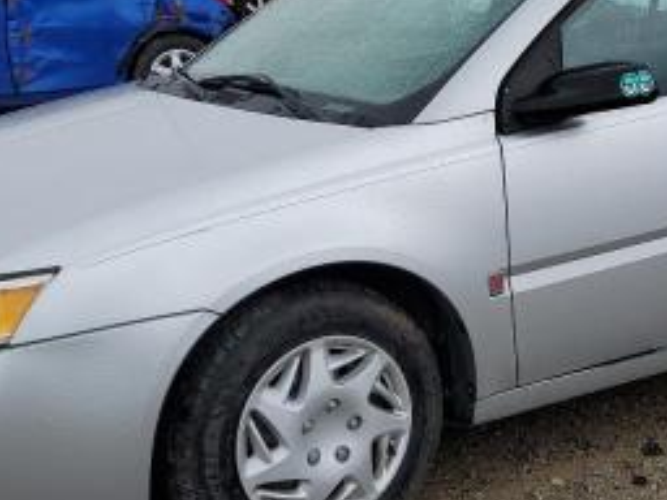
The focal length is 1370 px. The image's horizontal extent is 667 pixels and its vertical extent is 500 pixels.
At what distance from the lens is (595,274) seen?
348 cm

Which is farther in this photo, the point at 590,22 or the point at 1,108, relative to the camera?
the point at 1,108

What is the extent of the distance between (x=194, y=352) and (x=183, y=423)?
0.16 m

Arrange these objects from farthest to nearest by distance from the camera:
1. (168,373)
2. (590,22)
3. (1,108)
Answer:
(1,108)
(590,22)
(168,373)

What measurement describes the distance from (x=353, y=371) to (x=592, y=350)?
0.71m

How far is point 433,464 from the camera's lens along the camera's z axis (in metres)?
3.89

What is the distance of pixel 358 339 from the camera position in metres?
3.21

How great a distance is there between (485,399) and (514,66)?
847mm

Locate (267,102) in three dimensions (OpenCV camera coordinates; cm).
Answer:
(-18, -40, 374)

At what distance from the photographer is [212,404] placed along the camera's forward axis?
10.1ft

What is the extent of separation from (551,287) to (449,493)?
664 millimetres

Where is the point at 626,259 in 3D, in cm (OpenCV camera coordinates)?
(76, 2, 352)

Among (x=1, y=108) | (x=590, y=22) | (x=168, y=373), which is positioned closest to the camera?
(x=168, y=373)

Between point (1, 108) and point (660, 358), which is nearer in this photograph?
point (660, 358)

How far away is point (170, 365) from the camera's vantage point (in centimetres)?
302

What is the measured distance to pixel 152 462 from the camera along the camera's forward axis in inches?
123

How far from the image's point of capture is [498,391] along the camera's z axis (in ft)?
11.4

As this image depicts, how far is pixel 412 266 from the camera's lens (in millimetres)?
3241

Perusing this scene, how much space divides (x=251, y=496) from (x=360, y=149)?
0.84 meters

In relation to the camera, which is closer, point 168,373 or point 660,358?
point 168,373

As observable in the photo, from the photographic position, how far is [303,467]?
322 centimetres

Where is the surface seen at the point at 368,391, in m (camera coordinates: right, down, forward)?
(0.08, 0.33, 3.26)

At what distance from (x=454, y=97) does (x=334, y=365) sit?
0.74 meters
